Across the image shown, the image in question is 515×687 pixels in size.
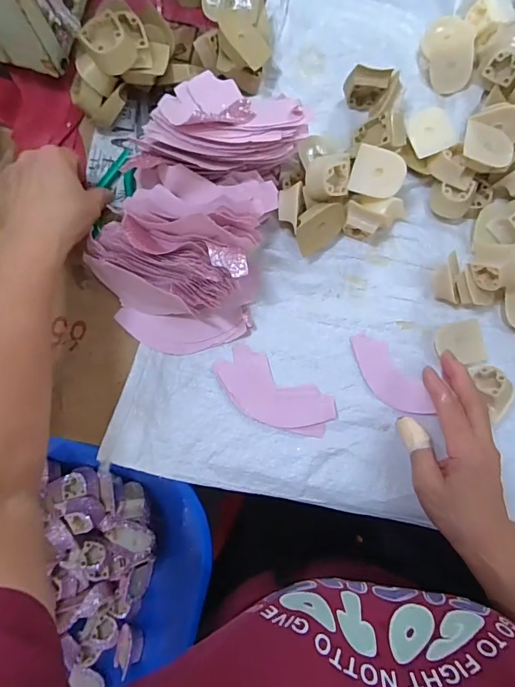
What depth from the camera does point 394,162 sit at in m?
0.404

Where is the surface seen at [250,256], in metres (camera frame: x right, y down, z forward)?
(-0.007, -0.090, 0.449)

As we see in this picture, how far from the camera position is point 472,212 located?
1.472 feet

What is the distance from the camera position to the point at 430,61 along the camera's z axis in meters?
0.465

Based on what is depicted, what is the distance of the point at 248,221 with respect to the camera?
37.9 centimetres

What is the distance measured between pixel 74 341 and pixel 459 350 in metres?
0.385

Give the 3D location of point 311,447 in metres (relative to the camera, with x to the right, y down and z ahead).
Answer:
(0.053, 0.102, 0.425)

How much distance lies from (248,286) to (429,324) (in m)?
0.193

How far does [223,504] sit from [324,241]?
1.238 feet

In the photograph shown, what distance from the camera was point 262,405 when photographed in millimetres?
432

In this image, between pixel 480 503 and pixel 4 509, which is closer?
pixel 4 509

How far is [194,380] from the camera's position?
433 mm

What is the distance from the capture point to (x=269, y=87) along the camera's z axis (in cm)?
47.5

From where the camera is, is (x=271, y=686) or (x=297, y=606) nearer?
(x=271, y=686)

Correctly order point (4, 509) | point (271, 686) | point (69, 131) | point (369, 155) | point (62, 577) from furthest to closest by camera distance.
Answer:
1. point (62, 577)
2. point (69, 131)
3. point (369, 155)
4. point (4, 509)
5. point (271, 686)

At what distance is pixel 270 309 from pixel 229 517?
0.312 meters

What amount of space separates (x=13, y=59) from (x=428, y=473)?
0.544 m

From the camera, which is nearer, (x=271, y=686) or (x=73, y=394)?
(x=271, y=686)

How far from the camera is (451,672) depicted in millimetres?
240

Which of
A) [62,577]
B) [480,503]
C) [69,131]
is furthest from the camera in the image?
[62,577]

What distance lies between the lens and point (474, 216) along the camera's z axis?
1.474 feet

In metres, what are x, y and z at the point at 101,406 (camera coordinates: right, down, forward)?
(-0.151, 0.061, 0.419)

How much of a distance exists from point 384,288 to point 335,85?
0.229m
